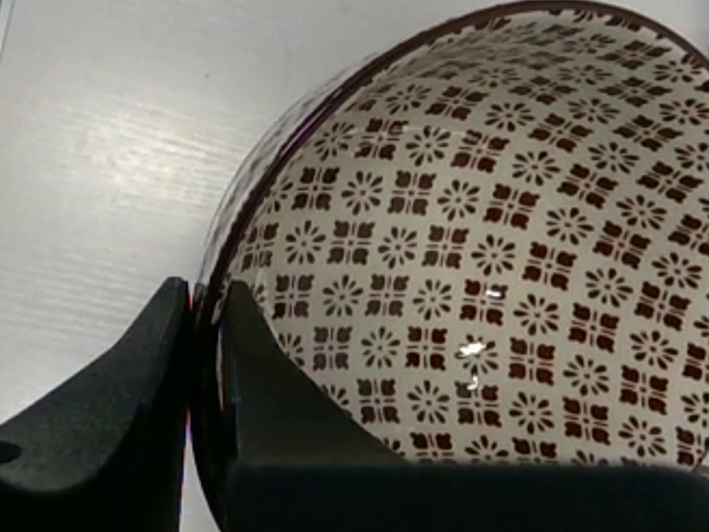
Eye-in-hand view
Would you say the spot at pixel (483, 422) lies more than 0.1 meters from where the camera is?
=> yes
